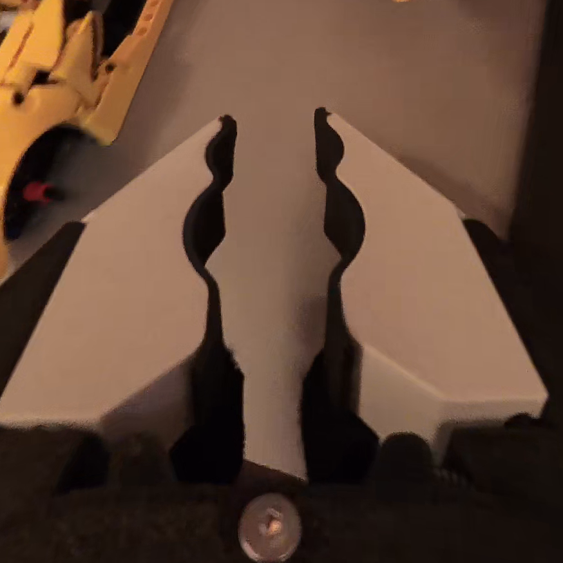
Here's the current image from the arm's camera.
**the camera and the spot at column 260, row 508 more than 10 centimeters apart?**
No.

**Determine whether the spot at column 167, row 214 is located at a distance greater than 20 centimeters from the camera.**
No.

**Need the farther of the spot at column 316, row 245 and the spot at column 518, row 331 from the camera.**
spot at column 316, row 245

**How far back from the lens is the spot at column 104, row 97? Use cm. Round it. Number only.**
19

